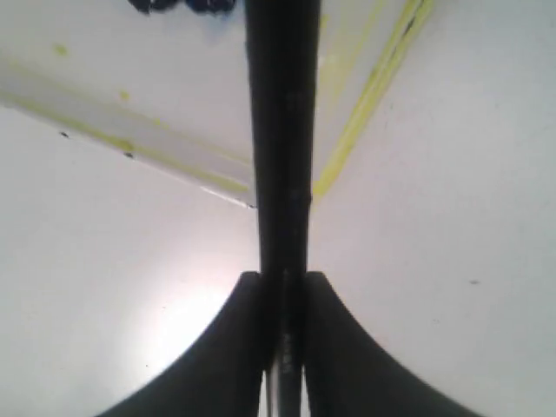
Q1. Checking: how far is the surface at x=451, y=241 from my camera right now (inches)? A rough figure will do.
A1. 8

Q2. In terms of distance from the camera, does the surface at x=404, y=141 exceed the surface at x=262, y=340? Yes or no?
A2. Yes.

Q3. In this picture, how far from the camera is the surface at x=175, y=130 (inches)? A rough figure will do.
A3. 8

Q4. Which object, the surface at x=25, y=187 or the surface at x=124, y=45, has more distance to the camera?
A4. surface at x=25, y=187

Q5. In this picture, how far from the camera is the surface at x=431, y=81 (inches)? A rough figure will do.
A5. 7

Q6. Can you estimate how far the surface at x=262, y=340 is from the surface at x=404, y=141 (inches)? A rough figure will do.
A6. 5

